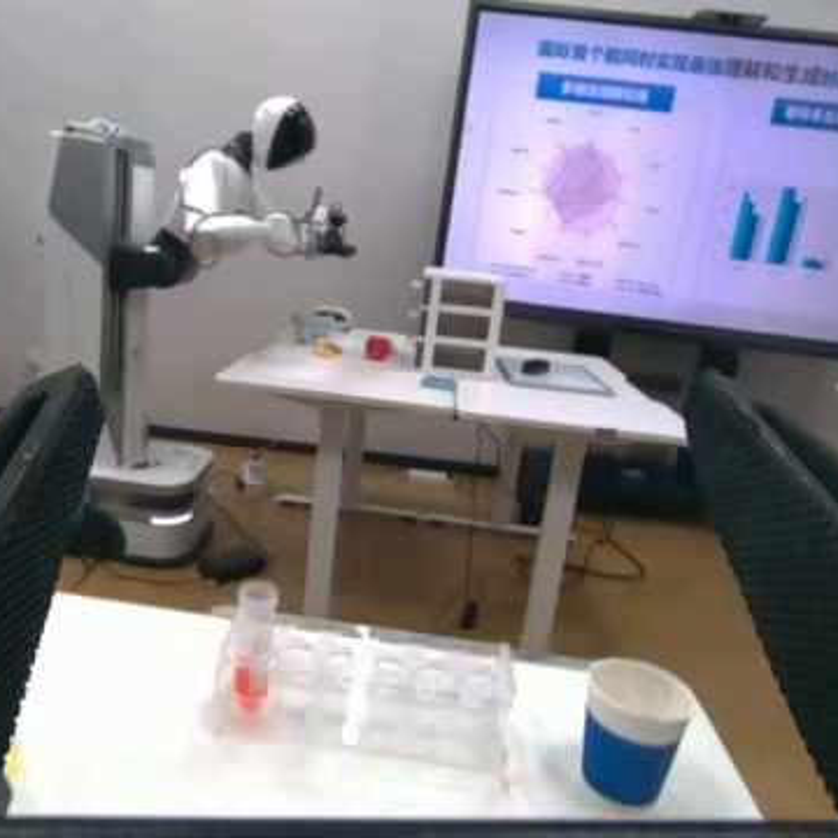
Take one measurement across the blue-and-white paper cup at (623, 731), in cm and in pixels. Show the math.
Real size ≈ 6.8 cm
Edges: (584, 728), (681, 736)
Apparent size = sqrt((681 - 584)^2 + (736 - 728)^2) = 97 px
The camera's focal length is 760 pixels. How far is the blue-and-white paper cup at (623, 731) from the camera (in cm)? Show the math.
Depth = focal length * real size / apparent size = 760 * 6.8 / 97 = 53.3 cm
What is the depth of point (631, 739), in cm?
54.5
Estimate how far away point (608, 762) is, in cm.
56.3
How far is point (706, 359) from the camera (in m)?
3.197
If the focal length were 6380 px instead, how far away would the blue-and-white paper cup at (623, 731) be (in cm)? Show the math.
Depth = focal length * real size / apparent size = 6380 * 6.8 / 97 = 447.3 cm
